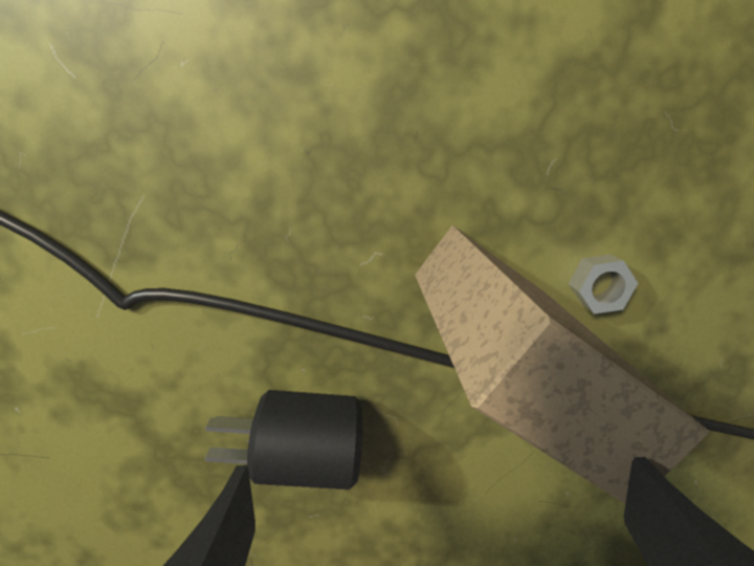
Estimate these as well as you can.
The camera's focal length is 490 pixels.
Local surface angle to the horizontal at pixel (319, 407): 90°
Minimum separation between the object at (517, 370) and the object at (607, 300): 1.0 cm
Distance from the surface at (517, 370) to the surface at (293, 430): 10.0 cm
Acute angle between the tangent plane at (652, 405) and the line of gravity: 90°
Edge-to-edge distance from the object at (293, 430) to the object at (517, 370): 5.1 cm
